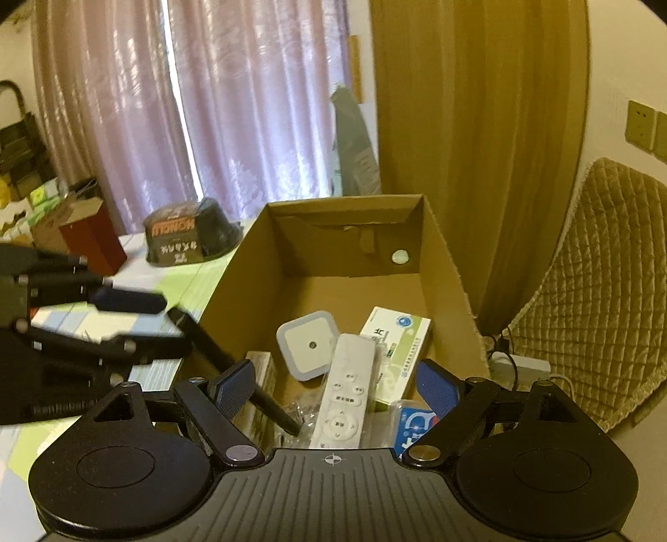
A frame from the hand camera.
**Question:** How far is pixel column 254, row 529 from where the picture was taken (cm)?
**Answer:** 3.6 centimetres

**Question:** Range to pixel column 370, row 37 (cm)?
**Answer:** 43.4 centimetres

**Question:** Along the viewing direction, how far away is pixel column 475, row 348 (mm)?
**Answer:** 193 millimetres

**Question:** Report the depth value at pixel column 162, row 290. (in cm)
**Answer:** 48.3 centimetres

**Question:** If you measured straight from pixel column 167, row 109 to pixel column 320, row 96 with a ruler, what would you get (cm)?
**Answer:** 72.6 centimetres

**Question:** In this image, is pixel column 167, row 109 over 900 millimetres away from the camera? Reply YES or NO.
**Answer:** YES

